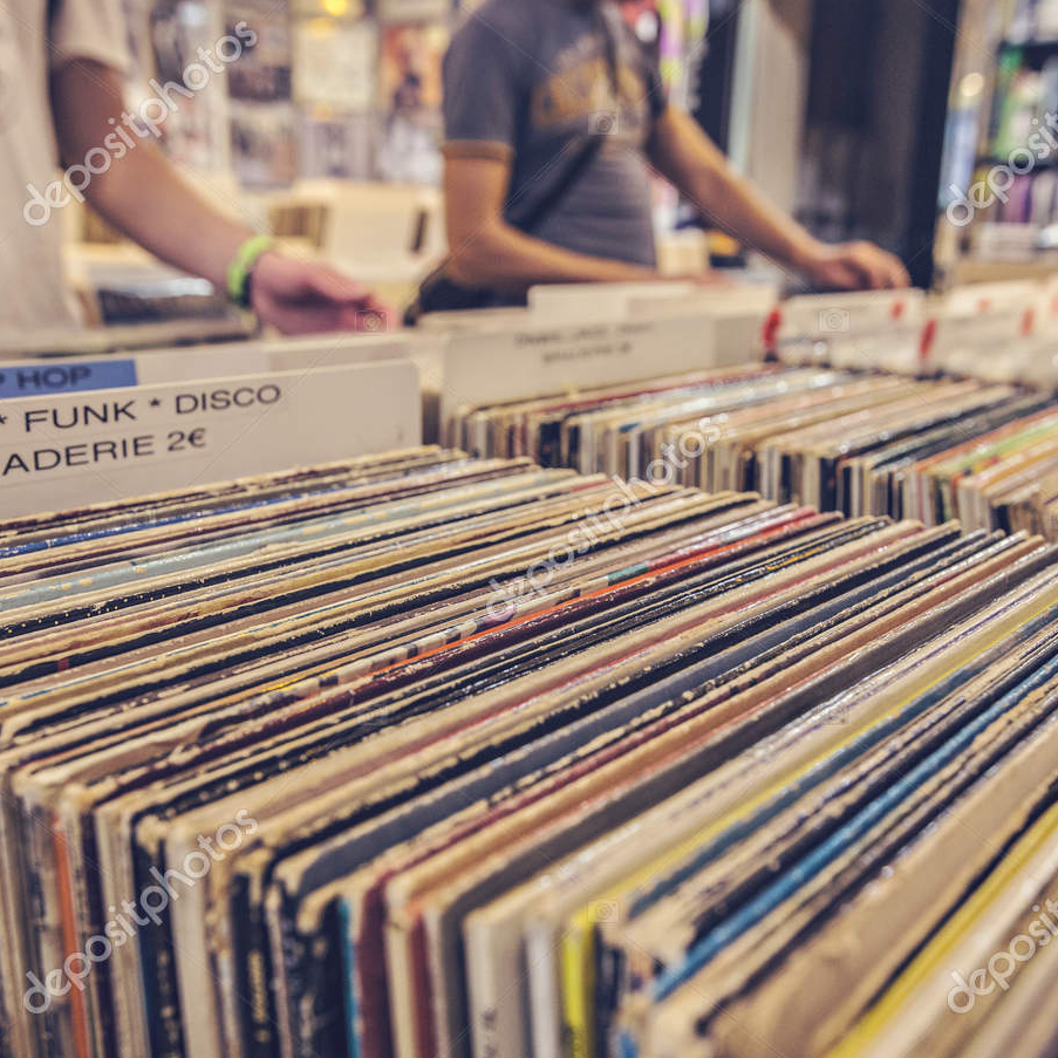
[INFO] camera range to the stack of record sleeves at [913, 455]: 40.9 inches.
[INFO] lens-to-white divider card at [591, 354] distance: 48.2 inches.
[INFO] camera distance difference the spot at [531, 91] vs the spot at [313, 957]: 46.7 inches.
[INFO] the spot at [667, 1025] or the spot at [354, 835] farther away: The spot at [354, 835].
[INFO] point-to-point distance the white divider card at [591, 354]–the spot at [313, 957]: 31.9 inches.
